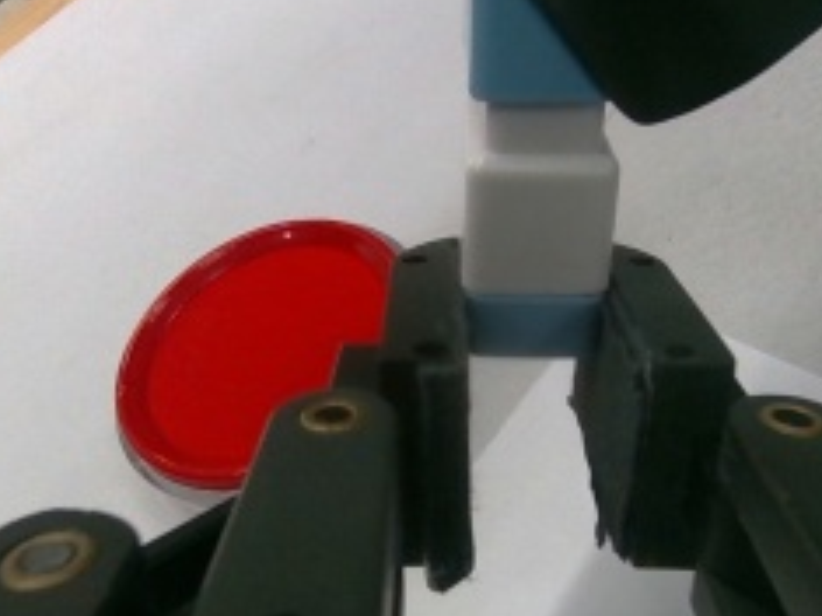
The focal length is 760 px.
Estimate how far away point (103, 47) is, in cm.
32.5
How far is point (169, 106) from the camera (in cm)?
28.1
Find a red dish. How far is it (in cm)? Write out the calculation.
Pixel: (246, 341)
Edge pixels: (133, 457), (360, 224)
Size in the image = √((360 − 133)² + (457 − 224)²) = 325 px
Actual size ≈ 7.7 cm
Distance from the camera = focal length × actual size ÷ size in the image = 760 × 7.7 ÷ 325 = 18.0 cm
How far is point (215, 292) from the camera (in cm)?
19.6
